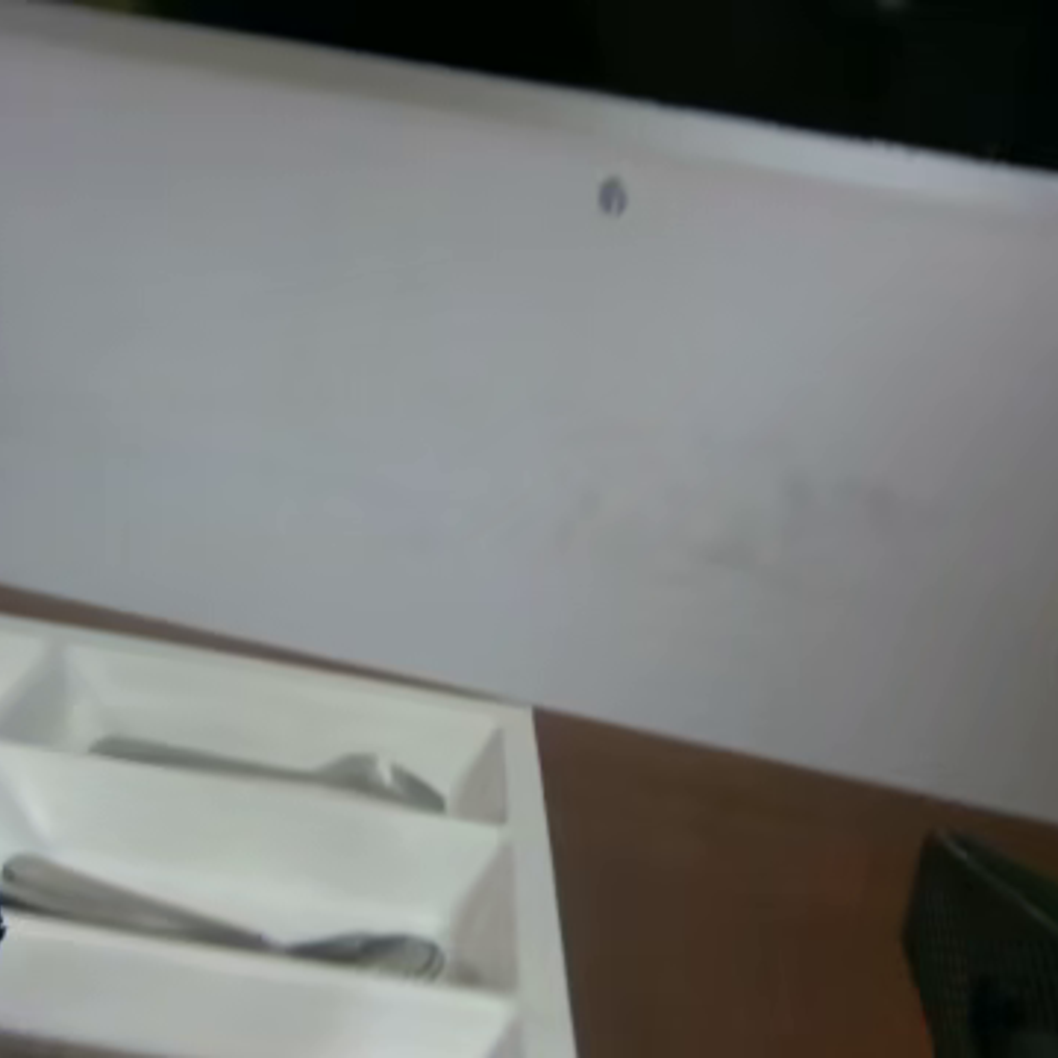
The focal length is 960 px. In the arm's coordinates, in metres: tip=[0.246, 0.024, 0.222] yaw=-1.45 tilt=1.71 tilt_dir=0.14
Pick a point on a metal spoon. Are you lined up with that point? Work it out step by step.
Metal spoon: pixel (362, 774)
Going straight down, the gripper lands: below the image
Gap right in the image ≈ -0.004 m
Gap up in the image ≈ 0.376 m
Image right, in the arm's axes = (cos(yaw), sin(yaw)) = (cos(-1.45), sin(-1.45)) = (0.121, -0.993)
Image up, in the arm's axes = (-sin(yaw), cos(yaw)) = (0.993, 0.121)
Move = gap right × image right + gap up × image up = -0.004 × (0.121, -0.993) + 0.376 × (0.993, 0.121) = (0.373, 0.049) m
New position = tip + move = (0.246, 0.024) + (0.373, 0.049) = (0.619, 0.073) m
Length of the move = √(0.373² + 0.049²) = 0.376 m
Lined up (within 0.02 m)? 0.376 ≥ 0.02, so no
